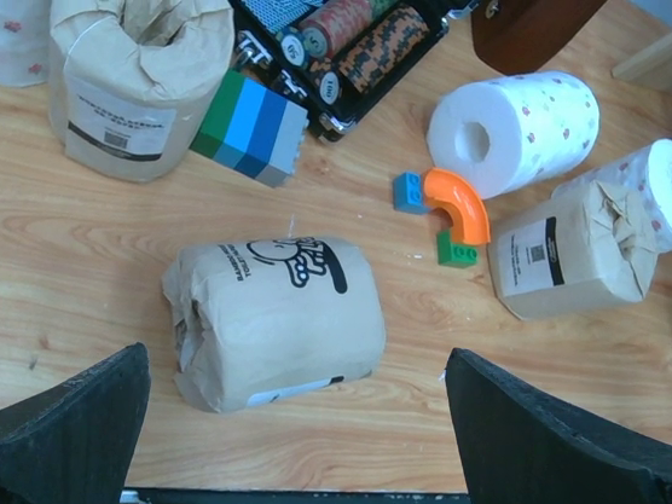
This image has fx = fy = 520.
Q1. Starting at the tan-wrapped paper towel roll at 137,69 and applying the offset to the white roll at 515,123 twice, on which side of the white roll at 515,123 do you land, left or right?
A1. right

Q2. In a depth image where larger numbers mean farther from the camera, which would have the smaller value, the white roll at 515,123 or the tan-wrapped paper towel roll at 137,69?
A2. the tan-wrapped paper towel roll

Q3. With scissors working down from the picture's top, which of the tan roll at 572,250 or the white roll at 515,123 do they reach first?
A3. the white roll

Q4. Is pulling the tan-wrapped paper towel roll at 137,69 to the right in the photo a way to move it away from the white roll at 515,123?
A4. no

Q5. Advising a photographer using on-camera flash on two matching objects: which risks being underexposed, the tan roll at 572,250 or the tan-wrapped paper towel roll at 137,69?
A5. the tan roll

